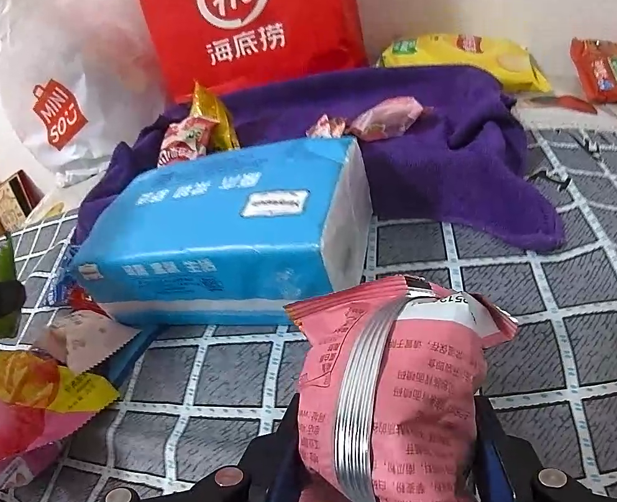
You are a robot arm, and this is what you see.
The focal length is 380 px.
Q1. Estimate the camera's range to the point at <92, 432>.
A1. approx. 16.6 cm

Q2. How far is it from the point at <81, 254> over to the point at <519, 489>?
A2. approx. 22.2 cm

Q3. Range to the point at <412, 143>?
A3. approx. 27.0 cm

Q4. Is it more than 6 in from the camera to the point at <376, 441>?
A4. no

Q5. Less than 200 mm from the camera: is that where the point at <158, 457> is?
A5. yes

